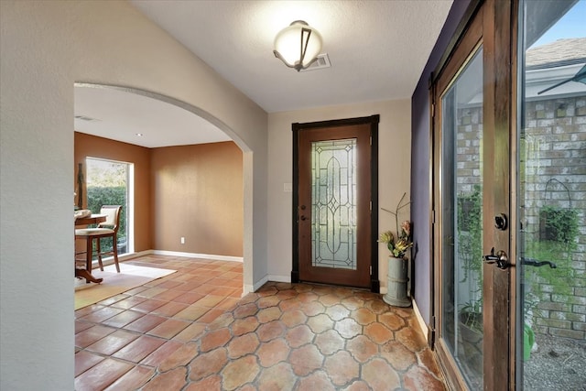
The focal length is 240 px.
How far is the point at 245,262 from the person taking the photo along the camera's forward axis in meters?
3.08

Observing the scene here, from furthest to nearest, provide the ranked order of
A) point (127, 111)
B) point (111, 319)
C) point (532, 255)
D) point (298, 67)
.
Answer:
1. point (127, 111)
2. point (111, 319)
3. point (298, 67)
4. point (532, 255)

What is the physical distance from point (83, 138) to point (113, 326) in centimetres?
352

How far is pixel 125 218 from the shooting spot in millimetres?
5133

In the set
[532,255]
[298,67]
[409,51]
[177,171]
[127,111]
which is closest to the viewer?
[532,255]

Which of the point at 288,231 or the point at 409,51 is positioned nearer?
the point at 409,51

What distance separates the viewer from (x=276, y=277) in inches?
134

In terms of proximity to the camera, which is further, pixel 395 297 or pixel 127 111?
pixel 127 111

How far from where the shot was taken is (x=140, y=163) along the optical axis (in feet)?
17.2

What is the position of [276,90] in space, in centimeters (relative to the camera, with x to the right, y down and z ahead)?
(-19, -122, 273)

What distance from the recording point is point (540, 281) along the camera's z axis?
0.83 meters

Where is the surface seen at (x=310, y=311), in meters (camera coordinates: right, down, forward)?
(0.19, 1.24, 2.50)

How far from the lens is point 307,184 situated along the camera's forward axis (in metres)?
3.28

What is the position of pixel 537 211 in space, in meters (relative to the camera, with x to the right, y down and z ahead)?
(0.87, 0.06, 0.84)

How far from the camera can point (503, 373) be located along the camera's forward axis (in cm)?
93

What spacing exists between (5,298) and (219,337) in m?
1.48

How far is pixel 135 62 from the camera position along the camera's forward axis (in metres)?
1.52

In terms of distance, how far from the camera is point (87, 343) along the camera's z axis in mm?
2027

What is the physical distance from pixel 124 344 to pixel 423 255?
109 inches

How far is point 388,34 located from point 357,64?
44 cm

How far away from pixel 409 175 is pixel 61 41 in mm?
3182

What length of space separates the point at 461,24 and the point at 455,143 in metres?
0.67

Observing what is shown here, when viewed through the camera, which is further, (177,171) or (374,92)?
(177,171)
